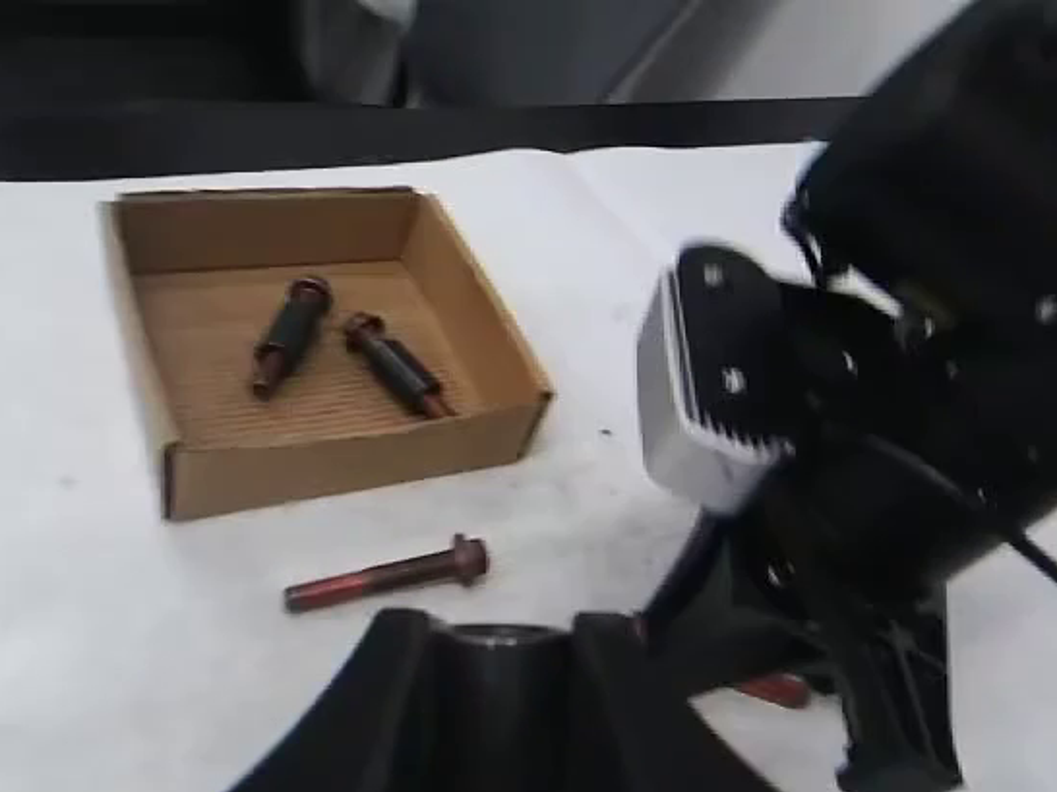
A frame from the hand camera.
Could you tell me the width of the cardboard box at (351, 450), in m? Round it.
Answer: It's about 0.16 m across.
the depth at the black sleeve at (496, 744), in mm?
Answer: The depth is 106 mm.
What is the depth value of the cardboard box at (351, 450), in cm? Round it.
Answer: 36 cm from the camera.
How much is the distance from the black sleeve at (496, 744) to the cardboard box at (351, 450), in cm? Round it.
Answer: Straight line: 26 cm.
